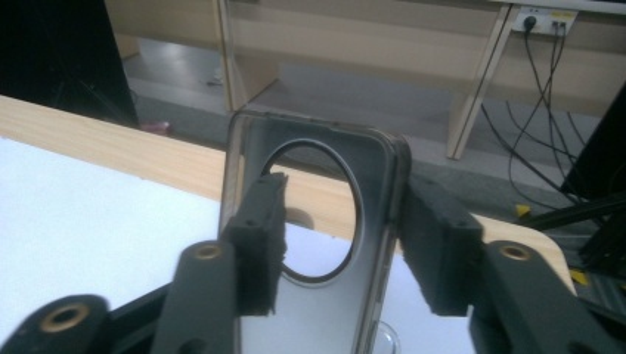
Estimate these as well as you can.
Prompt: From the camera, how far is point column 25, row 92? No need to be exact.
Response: That's 1.23 meters.

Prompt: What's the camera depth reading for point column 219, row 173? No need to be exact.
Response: About 0.37 meters.

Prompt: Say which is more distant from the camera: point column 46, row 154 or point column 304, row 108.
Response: The more distant is point column 304, row 108.

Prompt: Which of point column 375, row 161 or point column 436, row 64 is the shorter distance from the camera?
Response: It's point column 375, row 161.

